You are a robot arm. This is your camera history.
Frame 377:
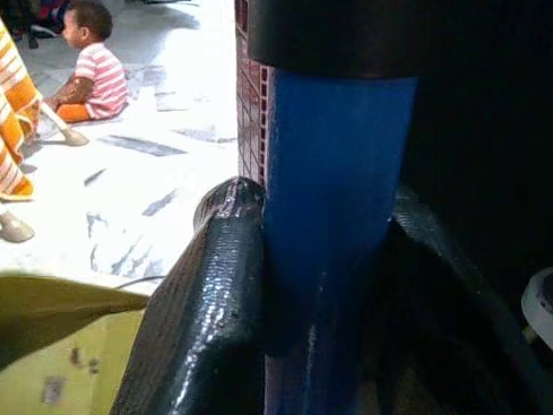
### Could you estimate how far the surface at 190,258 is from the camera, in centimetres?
6.7

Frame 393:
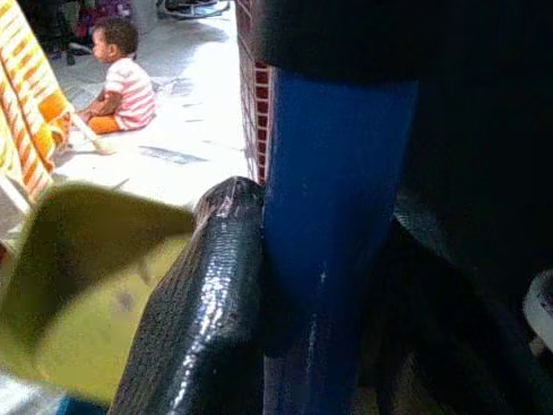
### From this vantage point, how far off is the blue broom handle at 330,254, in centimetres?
6.7

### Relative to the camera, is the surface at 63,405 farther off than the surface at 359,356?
Yep

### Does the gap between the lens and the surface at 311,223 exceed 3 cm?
Yep

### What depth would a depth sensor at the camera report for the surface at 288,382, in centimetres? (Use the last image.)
8.7

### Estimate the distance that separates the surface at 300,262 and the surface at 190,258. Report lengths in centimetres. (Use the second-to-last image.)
1.6

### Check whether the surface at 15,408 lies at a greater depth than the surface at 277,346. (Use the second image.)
Yep

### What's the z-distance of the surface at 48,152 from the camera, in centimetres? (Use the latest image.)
136.4

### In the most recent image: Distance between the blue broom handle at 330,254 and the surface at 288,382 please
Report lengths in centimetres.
3.3

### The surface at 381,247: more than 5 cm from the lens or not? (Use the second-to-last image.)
Yep

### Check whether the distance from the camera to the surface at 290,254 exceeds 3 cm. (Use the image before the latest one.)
Yep

